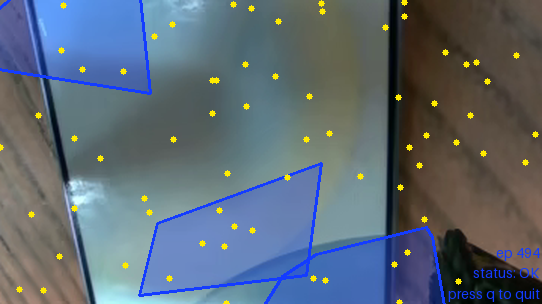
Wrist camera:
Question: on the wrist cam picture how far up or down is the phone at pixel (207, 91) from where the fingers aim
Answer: up 23 mm

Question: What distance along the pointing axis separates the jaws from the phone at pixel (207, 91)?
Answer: 29 mm

